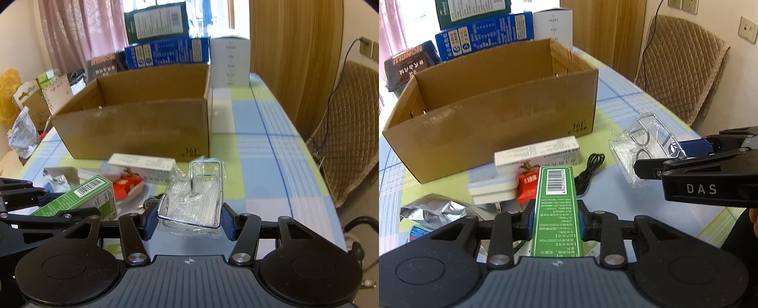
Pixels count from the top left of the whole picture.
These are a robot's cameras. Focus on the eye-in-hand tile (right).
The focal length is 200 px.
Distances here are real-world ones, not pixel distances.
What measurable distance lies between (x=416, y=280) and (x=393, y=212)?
1.051 feet

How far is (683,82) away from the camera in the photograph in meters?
0.71

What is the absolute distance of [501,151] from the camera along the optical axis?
27.5 cm

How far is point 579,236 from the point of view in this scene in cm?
10.0

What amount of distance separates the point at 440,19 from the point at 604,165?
1.755 feet

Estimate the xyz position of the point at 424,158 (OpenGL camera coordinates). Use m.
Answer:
(-0.217, -0.006, -0.239)

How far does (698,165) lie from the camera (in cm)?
10.3

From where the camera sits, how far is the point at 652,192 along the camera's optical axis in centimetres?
27.2

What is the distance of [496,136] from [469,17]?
0.38 meters

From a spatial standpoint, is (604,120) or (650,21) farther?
(650,21)

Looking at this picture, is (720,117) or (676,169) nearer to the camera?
(676,169)

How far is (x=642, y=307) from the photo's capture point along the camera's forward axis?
0.124 ft

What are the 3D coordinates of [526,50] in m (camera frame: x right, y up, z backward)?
(-0.090, 0.233, -0.387)

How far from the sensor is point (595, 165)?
29.1 cm

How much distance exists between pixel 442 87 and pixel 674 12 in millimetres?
972

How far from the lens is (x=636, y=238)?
3.42 inches

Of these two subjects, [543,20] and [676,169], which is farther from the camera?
[543,20]
